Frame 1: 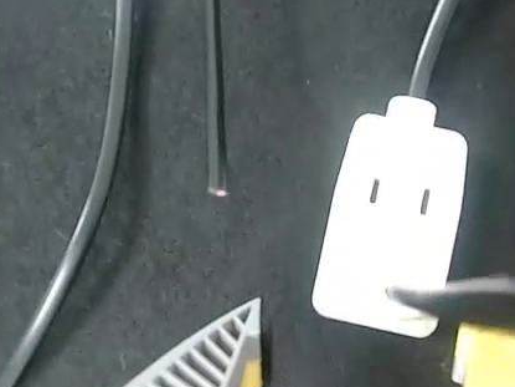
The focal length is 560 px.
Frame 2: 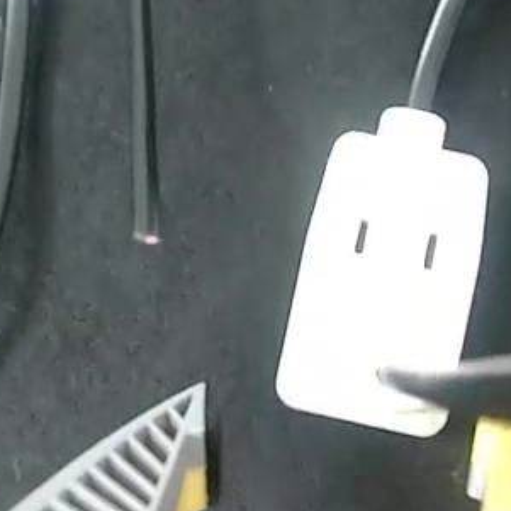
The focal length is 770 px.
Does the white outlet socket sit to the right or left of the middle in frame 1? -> Right.
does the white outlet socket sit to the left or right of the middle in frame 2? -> Right.
